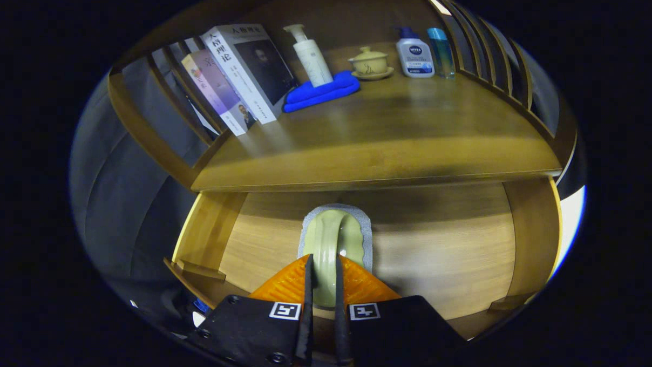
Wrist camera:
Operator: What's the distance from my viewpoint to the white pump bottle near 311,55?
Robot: around 23.0 centimetres
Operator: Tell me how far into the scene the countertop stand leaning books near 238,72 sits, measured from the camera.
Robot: around 19.3 centimetres
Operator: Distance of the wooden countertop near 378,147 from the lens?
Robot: around 15.0 centimetres
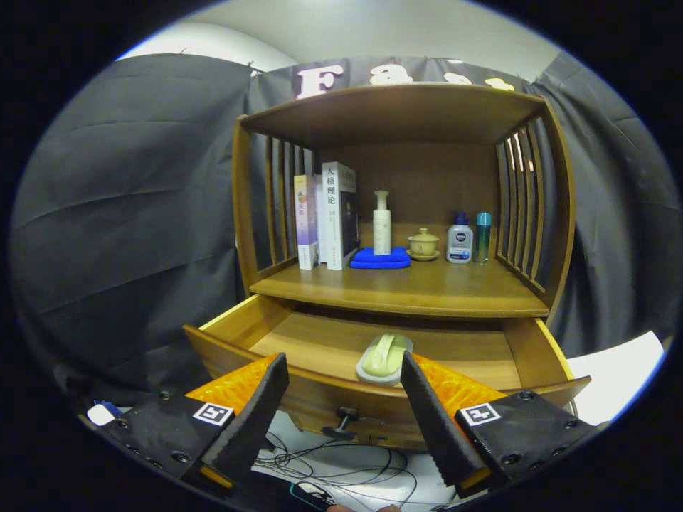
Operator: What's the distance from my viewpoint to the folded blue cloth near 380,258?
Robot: around 49.7 centimetres
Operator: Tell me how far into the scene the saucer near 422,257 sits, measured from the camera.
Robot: around 53.0 centimetres
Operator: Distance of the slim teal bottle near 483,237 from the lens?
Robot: around 47.6 centimetres
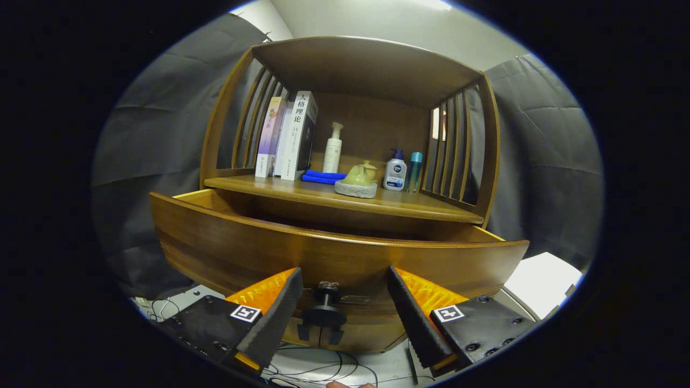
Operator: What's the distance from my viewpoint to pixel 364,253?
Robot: around 13.8 centimetres
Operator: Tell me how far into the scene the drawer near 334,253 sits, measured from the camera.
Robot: around 13.7 centimetres
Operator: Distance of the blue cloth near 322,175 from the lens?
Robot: around 42.1 centimetres
